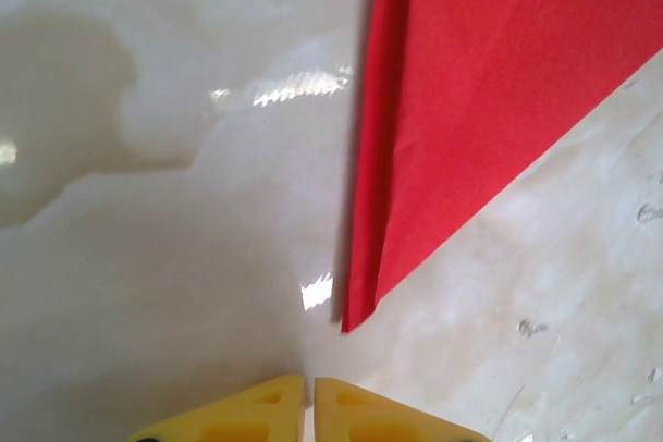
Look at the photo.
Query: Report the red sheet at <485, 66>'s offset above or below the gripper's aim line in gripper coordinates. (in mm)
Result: Up 65 mm
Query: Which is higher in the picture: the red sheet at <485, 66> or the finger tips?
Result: The red sheet at <485, 66>
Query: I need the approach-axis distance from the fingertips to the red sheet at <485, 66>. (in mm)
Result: About 28 mm
